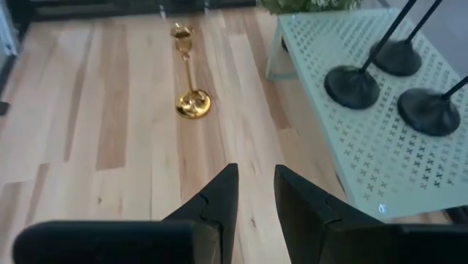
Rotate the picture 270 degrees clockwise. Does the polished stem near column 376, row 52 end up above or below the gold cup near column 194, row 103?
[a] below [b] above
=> b
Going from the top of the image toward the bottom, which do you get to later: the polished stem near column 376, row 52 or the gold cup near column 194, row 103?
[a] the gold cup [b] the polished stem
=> a
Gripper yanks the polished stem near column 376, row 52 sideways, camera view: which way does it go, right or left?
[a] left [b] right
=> a
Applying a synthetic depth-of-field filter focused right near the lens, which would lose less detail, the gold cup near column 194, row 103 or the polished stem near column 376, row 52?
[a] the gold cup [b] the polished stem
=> b
